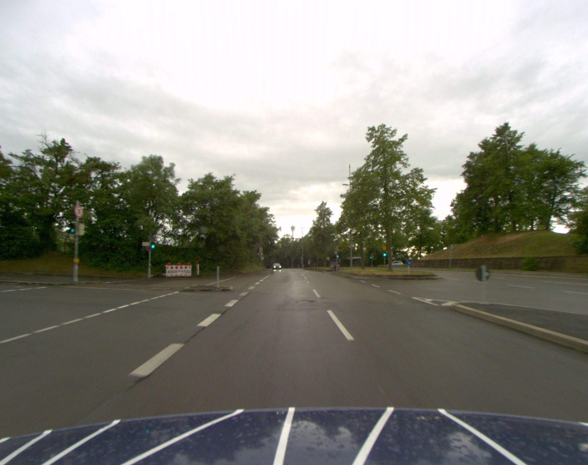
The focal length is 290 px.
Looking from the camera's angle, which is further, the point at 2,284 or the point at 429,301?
the point at 2,284

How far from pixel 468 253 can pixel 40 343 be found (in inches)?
1619

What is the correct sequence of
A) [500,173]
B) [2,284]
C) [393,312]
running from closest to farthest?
[393,312] → [2,284] → [500,173]

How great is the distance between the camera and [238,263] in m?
31.1

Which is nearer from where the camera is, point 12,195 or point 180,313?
point 180,313

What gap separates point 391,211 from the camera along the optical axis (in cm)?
2095

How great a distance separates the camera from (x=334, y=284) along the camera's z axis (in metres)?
16.4

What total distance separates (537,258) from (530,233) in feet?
32.8

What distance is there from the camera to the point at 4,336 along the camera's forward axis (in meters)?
5.62

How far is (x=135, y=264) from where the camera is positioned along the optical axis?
24929mm

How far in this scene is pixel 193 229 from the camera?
27.2m

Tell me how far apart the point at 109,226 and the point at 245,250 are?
44.4ft

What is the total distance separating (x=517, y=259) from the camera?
89.4ft

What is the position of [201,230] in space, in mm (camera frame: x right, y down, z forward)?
(-8935, -122, 28281)

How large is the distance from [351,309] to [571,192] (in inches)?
1688

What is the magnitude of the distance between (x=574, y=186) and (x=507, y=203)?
9109 mm

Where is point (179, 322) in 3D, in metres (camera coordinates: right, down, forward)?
(-3.08, 2.40, 7.59)

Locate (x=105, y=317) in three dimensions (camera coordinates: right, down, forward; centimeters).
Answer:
(-512, 232, 771)

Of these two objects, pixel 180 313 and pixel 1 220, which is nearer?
pixel 180 313

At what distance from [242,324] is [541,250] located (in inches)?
1187

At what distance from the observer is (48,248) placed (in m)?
24.9

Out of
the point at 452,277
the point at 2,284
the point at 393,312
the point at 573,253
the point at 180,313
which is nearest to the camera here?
the point at 393,312

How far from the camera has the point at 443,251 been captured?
43502 mm
